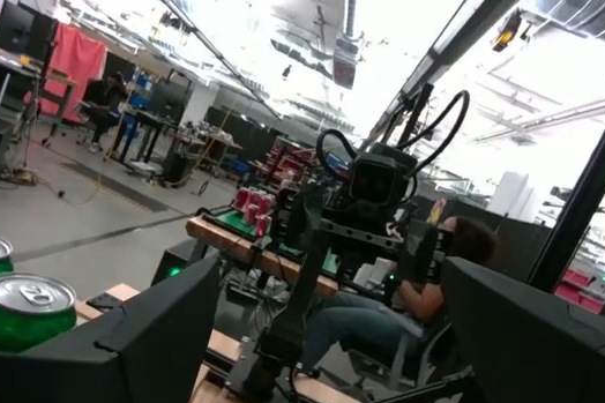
Question: Is the green can at (19, 313) left or right of the gripper, and by how much?
Answer: Left: 18.6 centimetres

Question: What distance is the green can at (19, 313) from the camera at?
Answer: 23.1 centimetres

